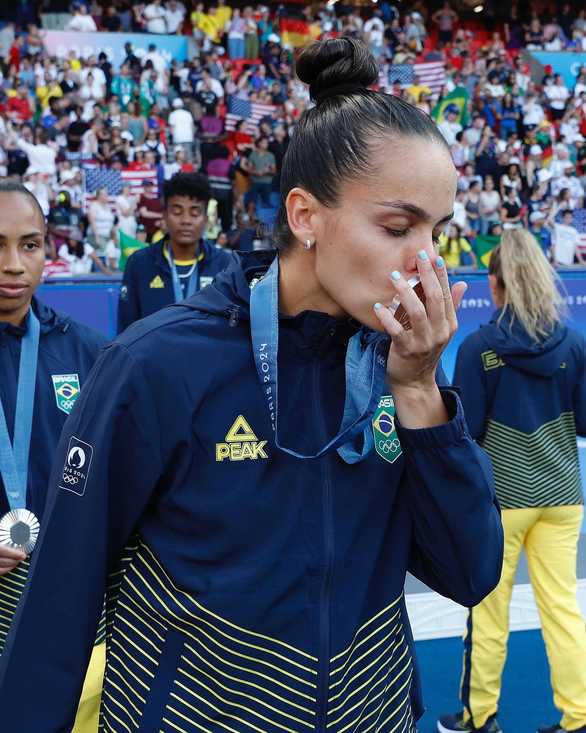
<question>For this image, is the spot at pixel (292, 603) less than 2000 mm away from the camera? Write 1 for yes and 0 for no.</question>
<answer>1</answer>
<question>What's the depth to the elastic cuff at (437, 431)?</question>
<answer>About 1188 mm</answer>
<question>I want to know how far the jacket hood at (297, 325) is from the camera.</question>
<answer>About 1222 mm</answer>
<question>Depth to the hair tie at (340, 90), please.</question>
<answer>About 1246 mm</answer>
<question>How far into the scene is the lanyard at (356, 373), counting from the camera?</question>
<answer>About 1218 mm</answer>
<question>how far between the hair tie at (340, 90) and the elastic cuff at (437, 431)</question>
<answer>About 353 mm</answer>
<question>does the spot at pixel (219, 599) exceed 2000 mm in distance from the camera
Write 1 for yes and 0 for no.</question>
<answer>0</answer>
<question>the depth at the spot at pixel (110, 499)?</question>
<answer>About 1185 mm</answer>
